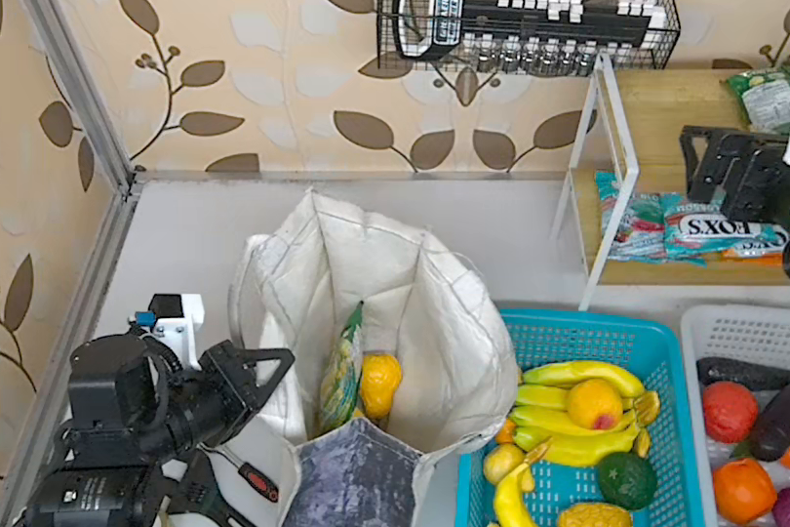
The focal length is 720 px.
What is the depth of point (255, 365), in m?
0.714
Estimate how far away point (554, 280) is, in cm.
109.7
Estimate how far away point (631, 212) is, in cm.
92.3
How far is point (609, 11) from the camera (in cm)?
83.5
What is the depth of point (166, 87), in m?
1.127
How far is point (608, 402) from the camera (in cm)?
86.2
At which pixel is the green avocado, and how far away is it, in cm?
(627, 479), 83.1 cm
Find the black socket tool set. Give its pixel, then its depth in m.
(530, 29), 0.848 m
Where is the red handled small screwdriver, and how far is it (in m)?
(249, 473), 0.892 m
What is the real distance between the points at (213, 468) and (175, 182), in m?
0.535
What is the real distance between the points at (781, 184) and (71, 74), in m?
0.979
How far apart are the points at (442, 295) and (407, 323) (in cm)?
20.2
